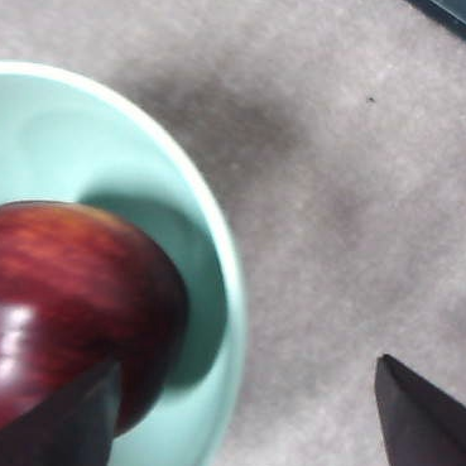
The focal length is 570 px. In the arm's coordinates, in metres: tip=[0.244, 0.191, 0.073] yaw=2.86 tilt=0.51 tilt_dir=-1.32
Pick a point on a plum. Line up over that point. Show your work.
Plum: at (52, 310)
Spot straight below the gripper: (291, 349)
Error right in the image ~ -0.043 m
Error up in the image ~ 0.013 m
Image right, in the arm's axes = (cos(yaw), sin(yaw)) = (cos(2.86), sin(2.86)) = (-0.961, 0.278)
Image up, in the arm's axes = (-sin(yaw), cos(yaw)) = (-0.278, -0.961)
Move = error right * image right + error up * image up = -0.043 * (-0.961, 0.278) + 0.013 * (-0.278, -0.961) = (0.038, -0.024) m
New position = tip + move = (0.244, 0.191) + (0.038, -0.024) = (0.282, 0.167) m
Length of the move = sqrt(0.038**2 + (-0.024)**2) = 0.045 m
Lined up already (within 0.02 m)? 0.045 >= 0.02, so no
